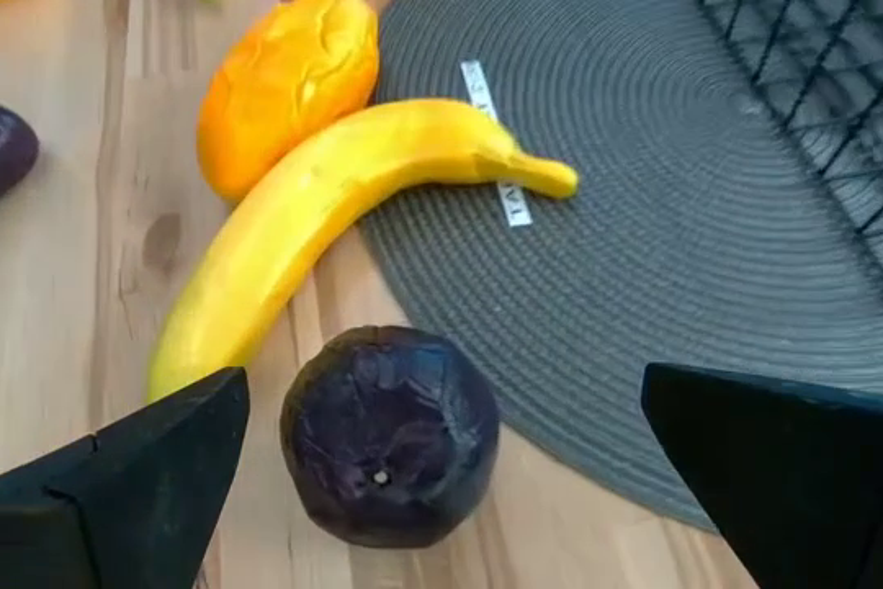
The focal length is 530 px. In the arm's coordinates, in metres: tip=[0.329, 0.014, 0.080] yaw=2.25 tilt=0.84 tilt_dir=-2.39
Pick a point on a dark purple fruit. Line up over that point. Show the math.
Dark purple fruit: pixel (389, 434)
Where the gripper would land: (451, 428)
Gap right in the image ≈ -0.016 m
Gap up in the image ≈ -0.001 m
Image right, in the arm's axes = (cos(yaw), sin(yaw)) = (cos(2.25), sin(2.25)) = (-0.628, 0.778)
Image up, in the arm's axes = (-sin(yaw), cos(yaw)) = (-0.778, -0.628)
Move = gap right · image right + gap up · image up = -0.016 · (-0.628, 0.778) + (-0.001) · (-0.778, -0.628) = (0.011, -0.012) m
New position = tip + move = (0.329, 0.014) + (0.011, -0.012) = (0.340, 0.002) m
Distance to move = √(0.011² + (-0.012)²) = 0.016 m
Lined up before the move (within 0.02 m)? 0.016 < 0.02, so yes
